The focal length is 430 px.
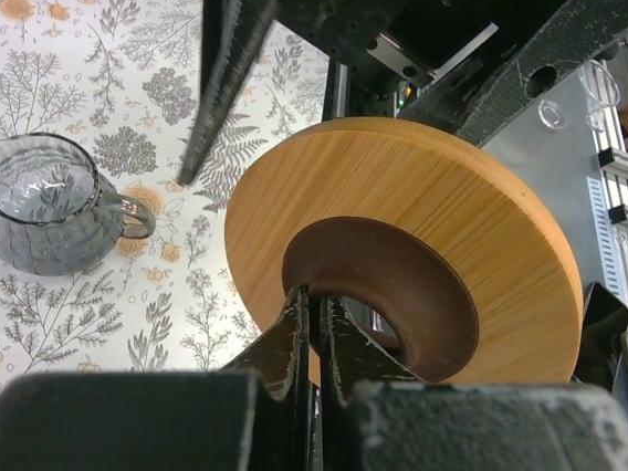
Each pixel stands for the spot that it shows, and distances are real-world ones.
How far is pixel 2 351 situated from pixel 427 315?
1.223ft

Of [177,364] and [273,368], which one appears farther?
[177,364]

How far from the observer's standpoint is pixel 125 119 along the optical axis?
1.515ft

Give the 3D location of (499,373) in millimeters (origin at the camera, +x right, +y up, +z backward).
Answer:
(56, -42, -129)

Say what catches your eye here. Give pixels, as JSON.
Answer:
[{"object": "glass cup", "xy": [50, 202]}]

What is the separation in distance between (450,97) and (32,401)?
5.53 inches

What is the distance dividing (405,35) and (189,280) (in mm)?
328

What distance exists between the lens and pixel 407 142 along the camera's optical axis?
10.9cm

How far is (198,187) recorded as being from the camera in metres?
0.47

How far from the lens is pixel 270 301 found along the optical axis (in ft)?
0.52

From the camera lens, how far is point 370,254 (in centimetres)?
12.9

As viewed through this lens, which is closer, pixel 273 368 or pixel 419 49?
pixel 273 368

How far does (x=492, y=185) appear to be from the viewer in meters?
0.10

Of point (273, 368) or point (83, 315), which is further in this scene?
point (83, 315)

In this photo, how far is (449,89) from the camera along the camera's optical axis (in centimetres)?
14.4

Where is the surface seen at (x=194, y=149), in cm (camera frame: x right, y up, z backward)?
(-3.4, 2.4, -12.4)

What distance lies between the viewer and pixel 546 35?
11.8 centimetres

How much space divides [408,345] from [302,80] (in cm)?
49.7
